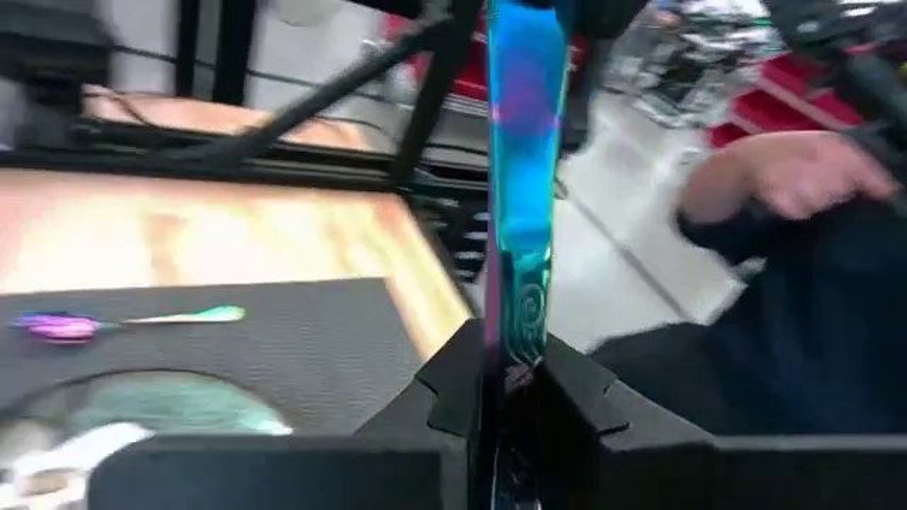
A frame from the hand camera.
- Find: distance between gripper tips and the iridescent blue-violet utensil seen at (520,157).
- Roughly 5.2 cm.
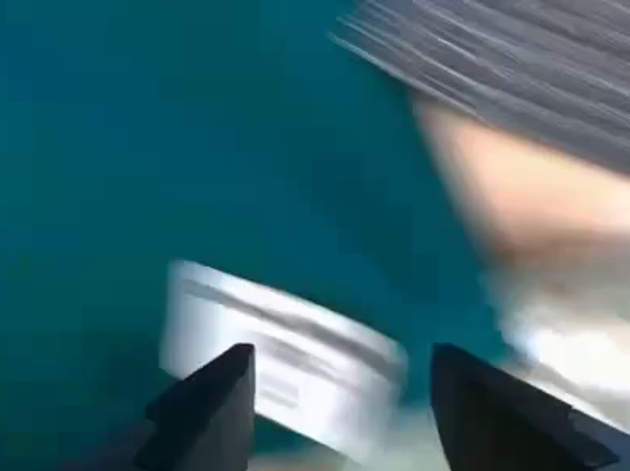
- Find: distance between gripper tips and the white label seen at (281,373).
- Roughly 5.9 cm.
